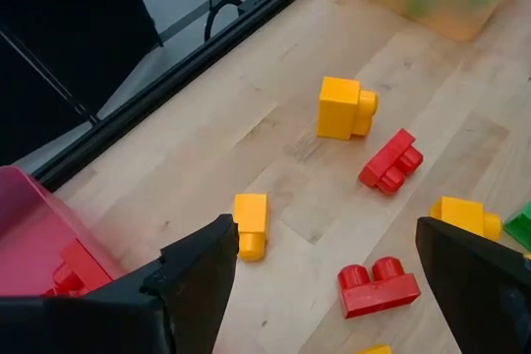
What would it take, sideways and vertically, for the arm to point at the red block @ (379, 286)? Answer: Move 59 mm right and 120 mm down.
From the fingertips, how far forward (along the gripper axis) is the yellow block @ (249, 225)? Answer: Something like 163 mm.
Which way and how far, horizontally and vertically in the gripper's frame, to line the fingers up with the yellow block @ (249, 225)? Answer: The sideways and vertical offset from the gripper's axis to the yellow block @ (249, 225) is 54 mm left and 83 mm down.
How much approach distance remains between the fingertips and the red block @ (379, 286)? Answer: Estimated 125 mm.
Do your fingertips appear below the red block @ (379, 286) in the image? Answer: No.
